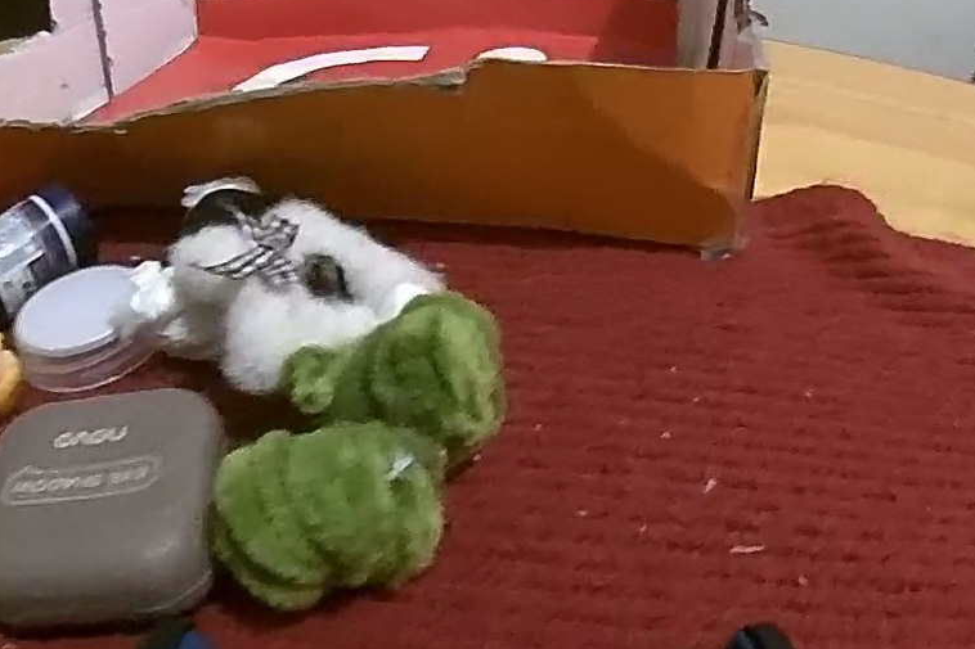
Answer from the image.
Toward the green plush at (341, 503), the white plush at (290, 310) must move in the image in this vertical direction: down.
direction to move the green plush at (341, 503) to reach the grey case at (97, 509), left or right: left
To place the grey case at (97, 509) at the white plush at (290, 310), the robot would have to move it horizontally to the right in the image.
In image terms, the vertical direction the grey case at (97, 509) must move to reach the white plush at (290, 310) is up.
